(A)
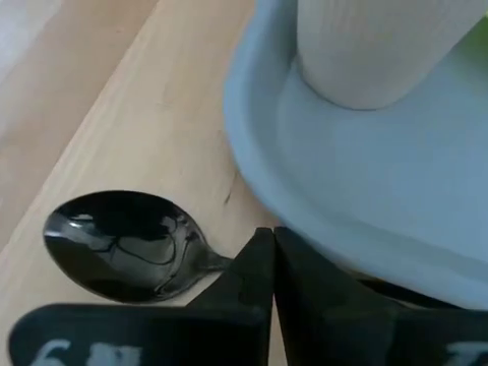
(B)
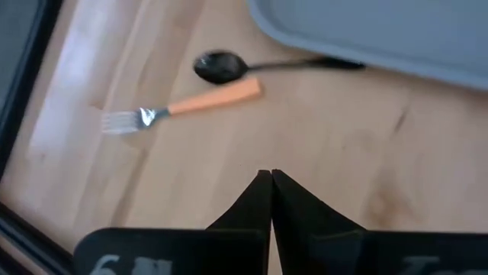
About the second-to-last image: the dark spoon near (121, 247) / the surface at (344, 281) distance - 3 inches
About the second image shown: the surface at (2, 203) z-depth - 14 inches
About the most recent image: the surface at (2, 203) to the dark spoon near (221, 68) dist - 15 inches
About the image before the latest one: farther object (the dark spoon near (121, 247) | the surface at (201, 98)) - the surface at (201, 98)
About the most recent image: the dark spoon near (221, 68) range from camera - 10 inches
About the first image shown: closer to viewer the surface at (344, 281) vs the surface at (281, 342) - the surface at (344, 281)
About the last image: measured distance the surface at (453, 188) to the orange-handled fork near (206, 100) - 9 inches
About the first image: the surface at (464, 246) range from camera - 5 inches
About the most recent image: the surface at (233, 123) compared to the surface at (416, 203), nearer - the surface at (416, 203)
